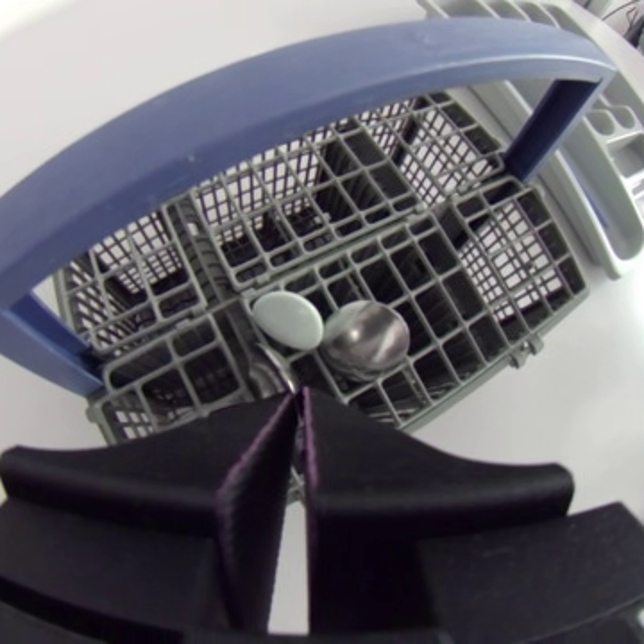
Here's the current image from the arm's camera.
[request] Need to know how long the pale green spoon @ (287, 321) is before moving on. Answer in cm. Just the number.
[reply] 2.4
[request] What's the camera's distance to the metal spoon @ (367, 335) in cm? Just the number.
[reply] 12.8
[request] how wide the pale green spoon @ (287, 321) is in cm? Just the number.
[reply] 1.7
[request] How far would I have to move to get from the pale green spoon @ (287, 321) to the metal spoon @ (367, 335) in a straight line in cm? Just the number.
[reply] 2.6
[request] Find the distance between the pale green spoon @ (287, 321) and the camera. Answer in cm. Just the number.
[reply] 12.6
